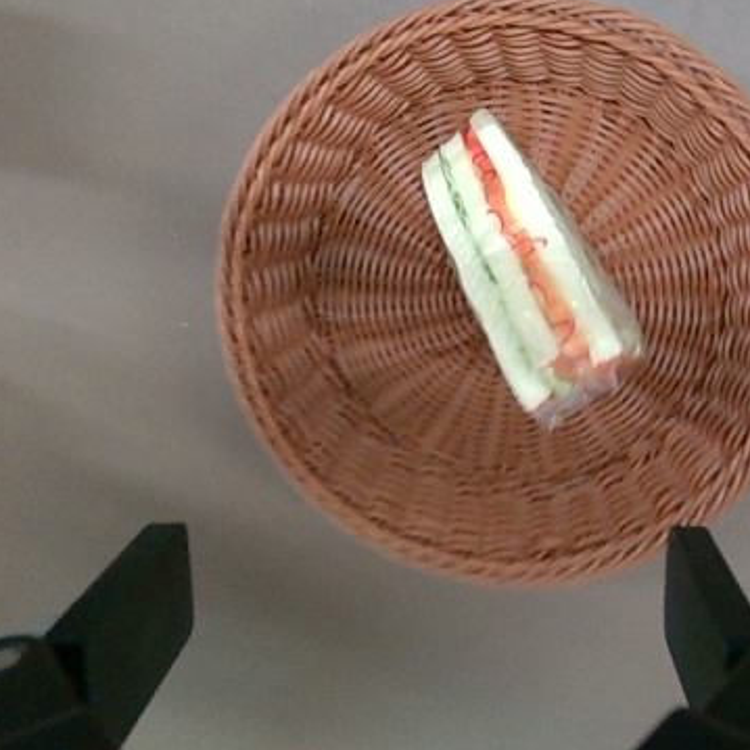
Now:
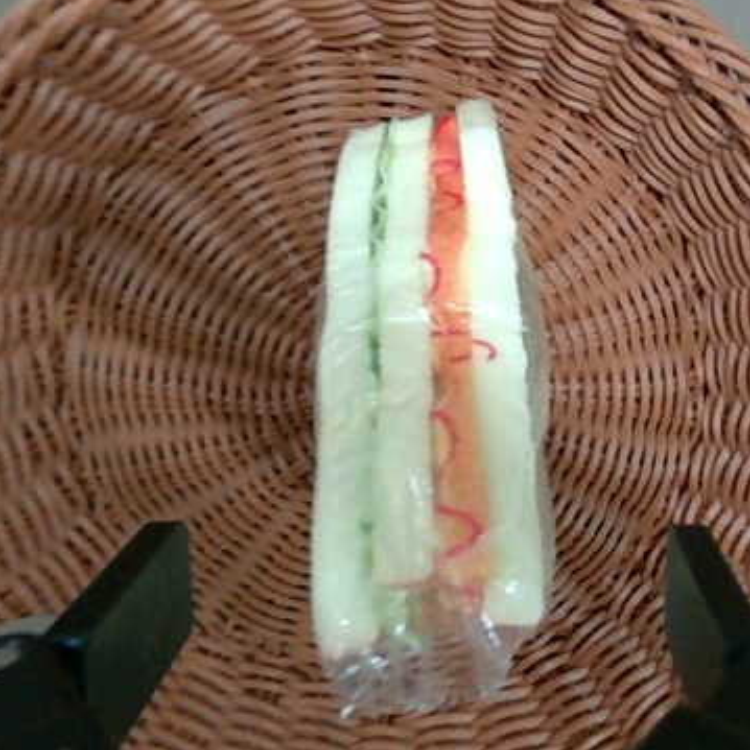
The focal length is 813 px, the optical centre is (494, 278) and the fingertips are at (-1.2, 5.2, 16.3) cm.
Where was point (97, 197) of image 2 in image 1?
[315, 231]
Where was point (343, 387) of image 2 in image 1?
[481, 294]
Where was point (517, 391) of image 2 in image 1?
[564, 253]
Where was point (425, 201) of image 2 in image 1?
[477, 182]
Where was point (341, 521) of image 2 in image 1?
[509, 352]
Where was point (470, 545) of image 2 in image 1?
[572, 333]
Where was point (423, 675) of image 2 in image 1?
[579, 400]
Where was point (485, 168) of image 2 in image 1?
[500, 147]
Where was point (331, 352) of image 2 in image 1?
[467, 281]
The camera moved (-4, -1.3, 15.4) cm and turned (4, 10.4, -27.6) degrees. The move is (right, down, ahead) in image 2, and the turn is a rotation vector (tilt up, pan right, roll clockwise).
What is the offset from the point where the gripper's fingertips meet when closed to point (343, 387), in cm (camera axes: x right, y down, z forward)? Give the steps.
Same point in image 1: (481, 294)
Lens distortion: small
Corrected for the turn = (481, 294) rotated by (-4, -10.4, 27.6) degrees = (317, 306)
Parallax in y = 306 - 387 = -81 px
Pixels from centre = 306 - 278 = 28 px
Depth = (focal length * move down - pixels from centre * move ahead) / parallax = (813 * (-1.3) - 28 * 15.4) / (-81) = (-1056.9 - 431.2) / (-81) = -1488.1 / (-81) = 18.4 cm
Right of the camera = (x - centre x) * depth / focal length = (343 - 494) * 18.4 / 813 = -3.4 cm
Down from the camera = (y - centre y) * depth / focal length = (387 - 278) * 18.4 / 813 = 2.5 cm
From the fingertips = (right, down, depth) - fingertips = (-3.4, 2.5, 18.4) - (-1.2, 5.2, 16.3) = (-2.2, -2.7, 2.1) cm
Between the fingers? no
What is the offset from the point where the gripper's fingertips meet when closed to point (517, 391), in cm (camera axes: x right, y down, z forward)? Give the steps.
Same point in image 1: (564, 253)
Lens distortion: small
Corrected for the turn = (564, 253) rotated by (-4, -10.4, 27.6) degrees = (412, 308)
Parallax in x = 412 - 517 = -105 px
Pixels from centre = 412 - 494 = -82 px
Depth = (focal length * move right - pixels from centre * move ahead) / parallax = (813 * (-4) - (-82) * 15.4) / (-105) = (-3252 - (-1262.8)) / (-105) = -1989.2 / (-105) = 18.9 cm
Right of the camera = (x - centre x) * depth / focal length = (517 - 494) * 18.9 / 813 = 0.5 cm
Down from the camera = (y - centre y) * depth / focal length = (391 - 278) * 18.9 / 813 = 2.6 cm
From the fingertips = (right, down, depth) - fingertips = (0.5, 2.6, 18.9) - (-1.2, 5.2, 16.3) = (1.7, -2.6, 2.6) cm
Between the fingers? no
